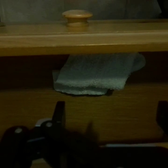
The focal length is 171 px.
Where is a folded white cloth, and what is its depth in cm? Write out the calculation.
Location: (95, 72)
Edges: (52, 76), (131, 73)
Size in pixels = √((131 − 52)² + (76 − 73)²) = 79 px
Actual size ≈ 15.0 cm
Distance = focal length × actual size ÷ size in pixels = 171 × 15.0 ÷ 79 = 32.5 cm
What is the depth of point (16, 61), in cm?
33.5
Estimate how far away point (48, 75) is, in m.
0.354
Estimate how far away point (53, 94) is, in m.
0.375
